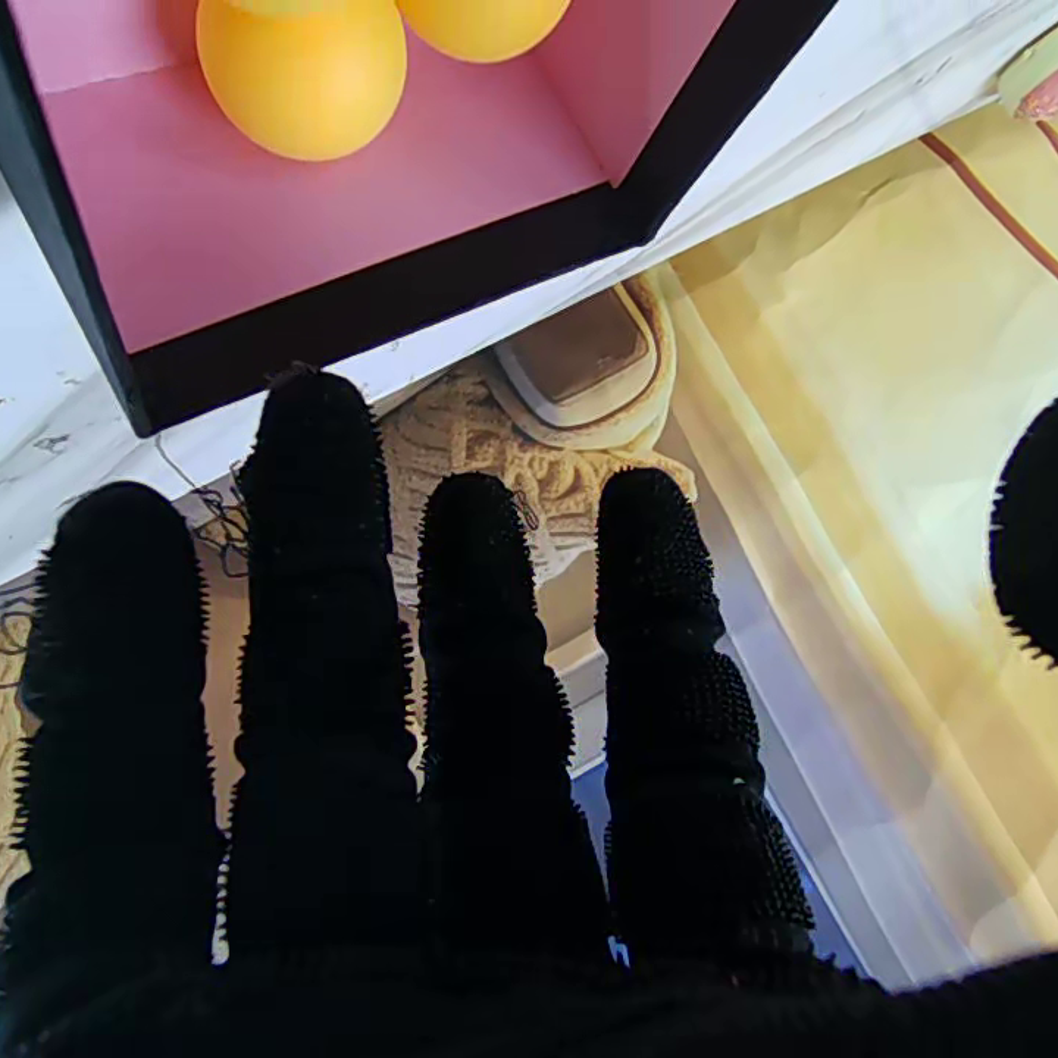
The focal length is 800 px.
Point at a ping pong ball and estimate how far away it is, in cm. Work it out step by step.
Position in the image: (306, 71)
Opposite edges: (206, 80), (404, 80)
Apparent span = 404 - 206 = 198 px
Physical span ~ 3.7 cm
Depth = focal length * physical span / apparent span = 800 * 3.7 / 198 = 14.9 cm
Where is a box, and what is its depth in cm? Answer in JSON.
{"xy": [247, 262], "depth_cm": 16.5}
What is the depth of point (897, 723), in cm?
52.1
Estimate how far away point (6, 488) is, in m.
0.321
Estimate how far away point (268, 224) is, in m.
0.168
